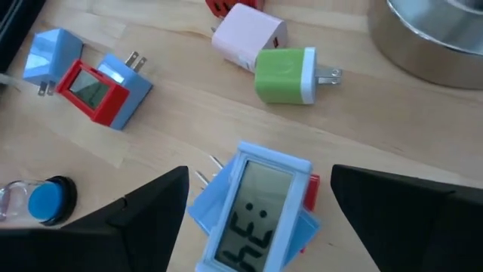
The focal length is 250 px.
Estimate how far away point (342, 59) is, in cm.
18.0
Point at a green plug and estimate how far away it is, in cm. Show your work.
Pixel: (289, 75)
Endpoints: (255, 75), (340, 75)
Apparent span = 340 - 255 = 85 px
Physical span ≈ 5.5 cm
Depth = focal length · physical span / apparent span = 250 · 5.5 / 85 = 16.2 cm
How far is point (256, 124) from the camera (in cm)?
18.9
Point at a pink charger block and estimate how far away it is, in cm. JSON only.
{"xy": [250, 31], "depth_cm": 18.1}
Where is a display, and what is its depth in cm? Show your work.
Pixel: (255, 211)
Endpoints: (230, 210), (276, 226)
Apparent span = √((276 - 230)² + (226 - 210)²) = 49 px
Physical span ≈ 2.2 cm
Depth = focal length · physical span / apparent span = 250 · 2.2 / 49 = 11.2 cm
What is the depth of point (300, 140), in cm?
17.5
